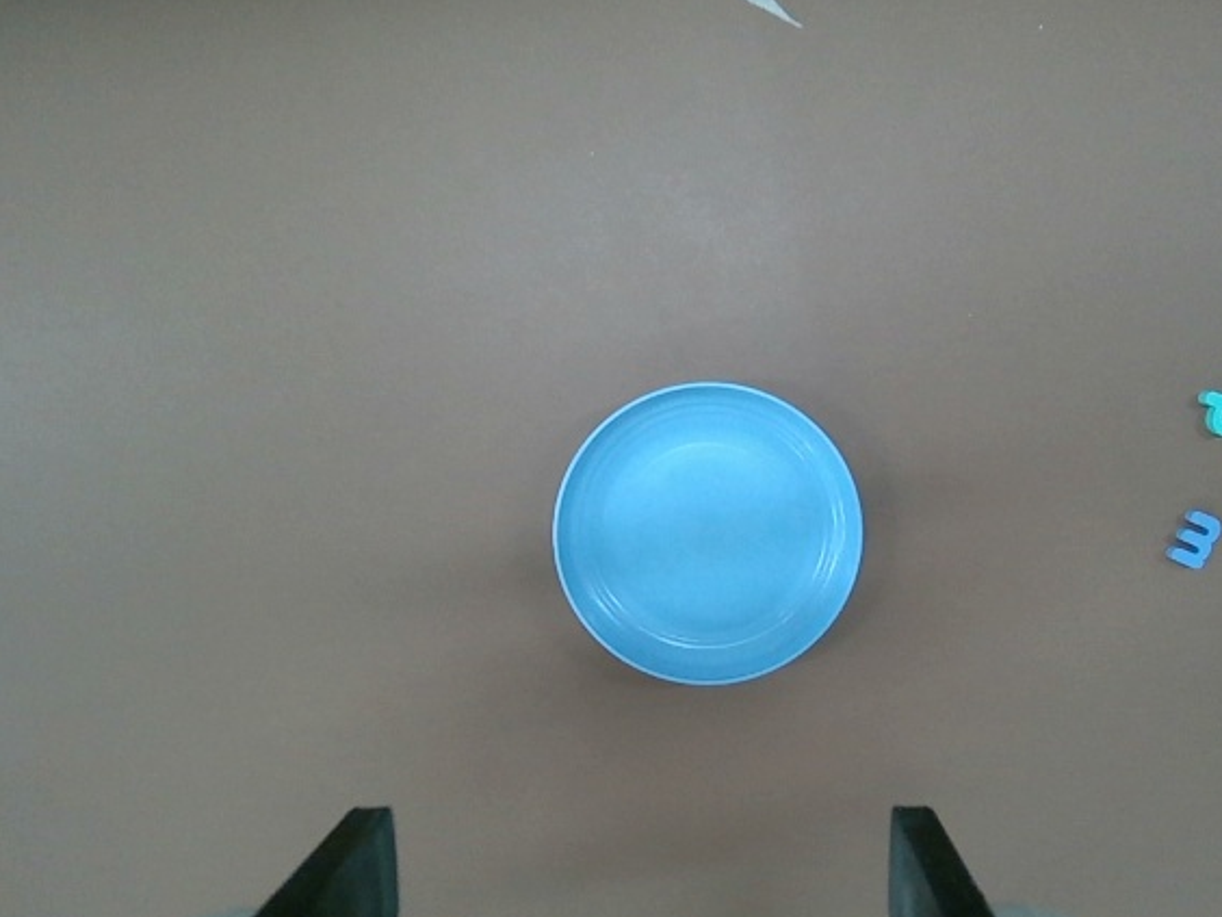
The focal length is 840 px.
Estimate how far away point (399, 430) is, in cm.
54.4
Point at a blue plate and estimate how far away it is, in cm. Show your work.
Position in the image: (707, 530)
Edge pixels: (553, 534), (861, 534)
Span in pixels = 861 − 553 = 308 px
Real span ≈ 19.6 cm
Depth = focal length × real span / span in pixels = 840 × 19.6 / 308 = 53.5 cm
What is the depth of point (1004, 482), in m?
0.56
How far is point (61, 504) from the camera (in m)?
0.55
